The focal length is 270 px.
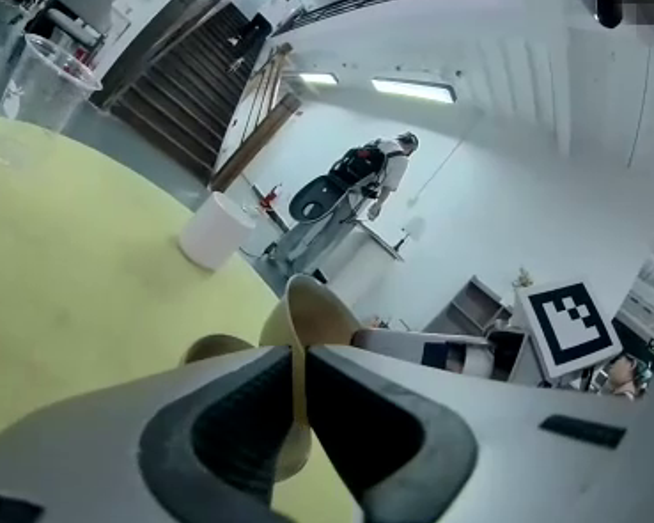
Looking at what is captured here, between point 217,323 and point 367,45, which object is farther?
point 367,45

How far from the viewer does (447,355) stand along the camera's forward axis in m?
0.192

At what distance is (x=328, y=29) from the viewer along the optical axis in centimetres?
264.0

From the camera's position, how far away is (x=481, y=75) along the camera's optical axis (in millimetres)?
1992

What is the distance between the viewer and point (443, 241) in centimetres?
223.3

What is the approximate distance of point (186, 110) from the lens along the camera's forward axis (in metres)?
2.372

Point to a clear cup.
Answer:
(45, 91)

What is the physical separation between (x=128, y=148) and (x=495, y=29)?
2.804 metres

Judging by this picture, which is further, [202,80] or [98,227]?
[202,80]

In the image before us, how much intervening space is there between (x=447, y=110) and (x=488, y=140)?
734mm

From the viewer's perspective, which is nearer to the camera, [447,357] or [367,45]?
[447,357]

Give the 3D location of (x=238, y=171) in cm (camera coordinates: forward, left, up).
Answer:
(244.8, 87.3, 88.7)

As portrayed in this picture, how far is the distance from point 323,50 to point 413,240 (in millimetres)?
3163

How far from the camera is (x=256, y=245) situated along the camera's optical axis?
7.393 ft

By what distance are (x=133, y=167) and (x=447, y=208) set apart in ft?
8.318

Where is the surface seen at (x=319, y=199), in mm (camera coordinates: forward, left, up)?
(2028, 51, 477)

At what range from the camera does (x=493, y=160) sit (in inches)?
86.97

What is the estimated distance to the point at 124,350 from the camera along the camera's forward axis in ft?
0.582
